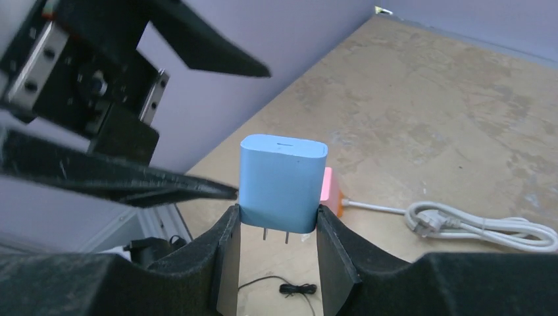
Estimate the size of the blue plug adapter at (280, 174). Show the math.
Physical span: about 4.6 cm
Opposite edges: (273, 229), (285, 137)
Span in the image = sqrt((285 - 273)^2 + (229 - 137)^2) = 93 px
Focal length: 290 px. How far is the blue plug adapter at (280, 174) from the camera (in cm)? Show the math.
Distance = focal length * physical span / span in the image = 290 * 4.6 / 93 = 14.3 cm
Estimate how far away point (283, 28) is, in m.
0.669
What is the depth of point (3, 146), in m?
0.120
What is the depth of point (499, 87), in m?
0.516
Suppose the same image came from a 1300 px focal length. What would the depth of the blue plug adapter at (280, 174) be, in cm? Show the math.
Distance = focal length * physical span / span in the image = 1300 * 4.6 / 93 = 64.3 cm
